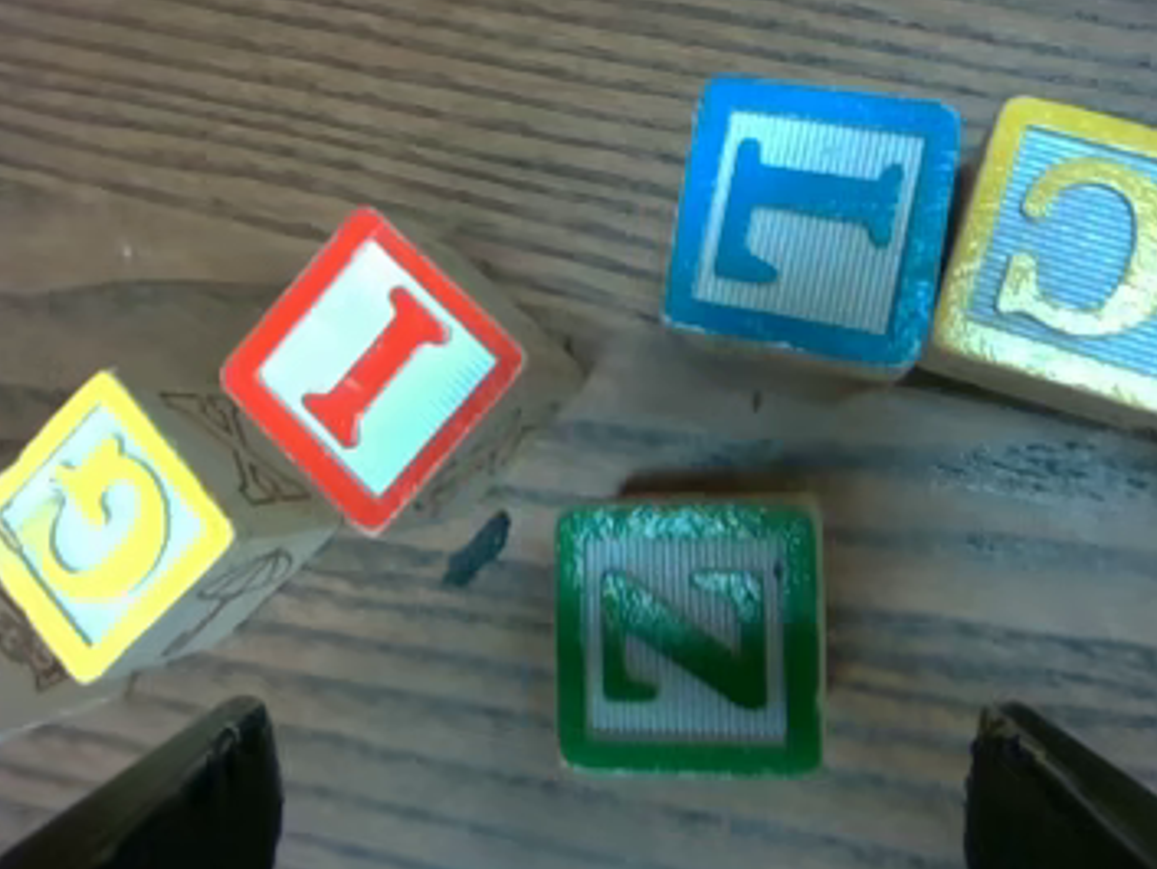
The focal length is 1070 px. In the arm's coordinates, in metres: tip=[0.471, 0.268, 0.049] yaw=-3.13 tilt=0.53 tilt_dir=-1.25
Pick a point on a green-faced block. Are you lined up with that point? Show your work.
Green-faced block: at (686, 624)
Spot straight below the gripper: (652, 697)
Error right in the image ≈ 0.004 m
Error up in the image ≈ 0.008 m
Image right, in the arm's axes = (cos(yaw), sin(yaw)) = (cos(-3.13), sin(-3.13)) = (-1.000, -0.012)
Image up, in the arm's axes = (-sin(yaw), cos(yaw)) = (0.012, -1.000)
Move = error right * image right + error up * image up = 0.004 * (-1.000, -0.012) + 0.008 * (0.012, -1.000) = (-0.004, -0.008) m
Goal = tip + move = (0.471, 0.268) + (-0.004, -0.008) = (0.467, 0.260) m
Length of the move = sqrt((-0.004)^2 + (-0.008)^2) = 0.009 m
Lined up (within 0.02 m)? 0.009 < 0.02, so yes
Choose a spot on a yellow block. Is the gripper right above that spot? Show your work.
Yellow block: at (1119, 208)
Spot straight below the gripper: (652, 697)
Error right in the image ≈ 0.050 m
Error up in the image ≈ 0.053 m
Image right, in the arm's axes = (cos(yaw), sin(yaw)) = (cos(-3.13), sin(-3.13)) = (-1.000, -0.012)
Image up, in the arm's axes = (-sin(yaw), cos(yaw)) = (0.012, -1.000)
Move = error right * image right + error up * image up = 0.050 * (-1.000, -0.012) + 0.053 * (0.012, -1.000) = (-0.049, -0.054) m
Goal = tip + move = (0.471, 0.268) + (-0.049, -0.054) = (0.422, 0.214) m
Length of the move = sqrt((-0.049)^2 + (-0.054)^2) = 0.073 m
Lined up (within 0.02 m)? 0.073 >= 0.02, so no
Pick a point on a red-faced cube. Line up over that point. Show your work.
Red-faced cube: at (398, 372)
Spot straight below the gripper: (652, 697)
Error right in the image ≈ -0.031 m
Error up in the image ≈ 0.036 m
Image right, in the arm's axes = (cos(yaw), sin(yaw)) = (cos(-3.13), sin(-3.13)) = (-1.000, -0.012)
Image up, in the arm's axes = (-sin(yaw), cos(yaw)) = (0.012, -1.000)
Move = error right * image right + error up * image up = -0.031 * (-1.000, -0.012) + 0.036 * (0.012, -1.000) = (0.031, -0.036) m
Goal = tip + move = (0.471, 0.268) + (0.031, -0.036) = (0.502, 0.232) m
Length of the move = sqrt(0.031^2 + (-0.036)^2) = 0.048 m
Lined up before the move (within 0.02 m)? 0.048 >= 0.02, so no
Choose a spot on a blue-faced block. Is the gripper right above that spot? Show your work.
Blue-faced block: at (817, 178)
Spot straight below the gripper: (652, 697)
Error right in the image ≈ 0.019 m
Error up in the image ≈ 0.058 m
Image right, in the arm's axes = (cos(yaw), sin(yaw)) = (cos(-3.13), sin(-3.13)) = (-1.000, -0.012)
Image up, in the arm's axes = (-sin(yaw), cos(yaw)) = (0.012, -1.000)
Move = error right * image right + error up * image up = 0.019 * (-1.000, -0.012) + 0.058 * (0.012, -1.000) = (-0.018, -0.058) m
Goal = tip + move = (0.471, 0.268) + (-0.018, -0.058) = (0.453, 0.210) m
Length of the move = sqrt((-0.018)^2 + (-0.058)^2) = 0.061 m
Lined up (within 0.02 m)? 0.061 >= 0.02, so no
